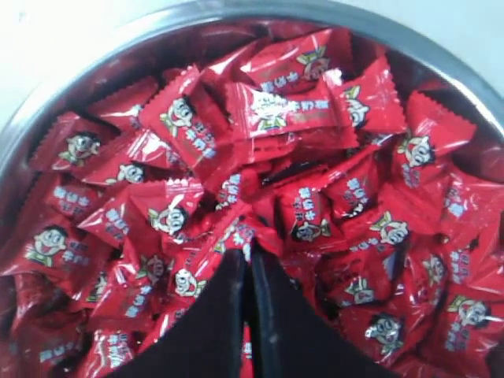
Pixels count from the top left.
Q1. how much further does the gripper need to advance to be level with the steel bowl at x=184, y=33
Report lengths in cm. Leave out the unit.
A1. 4.9

Q2. What translation, sideways and vertical only, points the jaws at the steel bowl in cm? Leave out the unit. Count left and up as positive.
A2. (2.3, 7.0)

